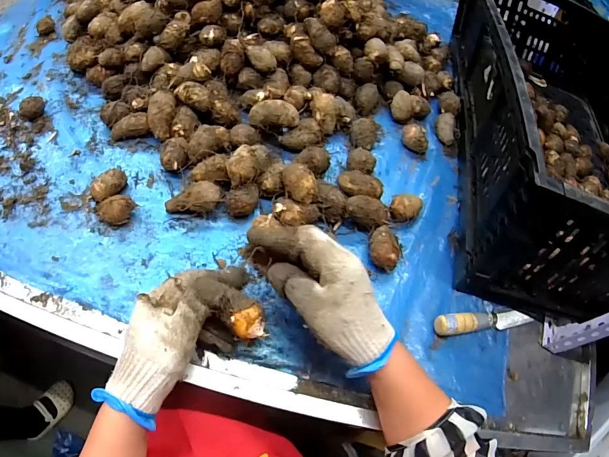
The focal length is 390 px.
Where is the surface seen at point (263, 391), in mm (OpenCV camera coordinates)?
(-36, 160, 358)

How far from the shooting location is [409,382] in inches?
12.87

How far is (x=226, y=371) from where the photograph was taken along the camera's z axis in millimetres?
378

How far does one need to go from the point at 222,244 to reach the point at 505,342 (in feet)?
1.305

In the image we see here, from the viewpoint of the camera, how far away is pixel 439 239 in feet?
1.656

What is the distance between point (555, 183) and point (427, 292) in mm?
220

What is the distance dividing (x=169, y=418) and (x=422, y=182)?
19.50 inches

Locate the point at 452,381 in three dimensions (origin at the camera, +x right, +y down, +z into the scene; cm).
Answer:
(18.4, 17.5, 41.9)

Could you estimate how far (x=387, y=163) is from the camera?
563 mm

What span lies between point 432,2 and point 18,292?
1.128 metres

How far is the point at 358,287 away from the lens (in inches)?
12.45

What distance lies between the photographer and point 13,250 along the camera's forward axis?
1.261 feet

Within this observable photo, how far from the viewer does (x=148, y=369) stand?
0.937ft

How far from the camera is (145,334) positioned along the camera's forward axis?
295 millimetres

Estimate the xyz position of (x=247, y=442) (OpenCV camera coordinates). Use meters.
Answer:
(-0.063, 0.268, 0.435)

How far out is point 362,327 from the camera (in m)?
0.317
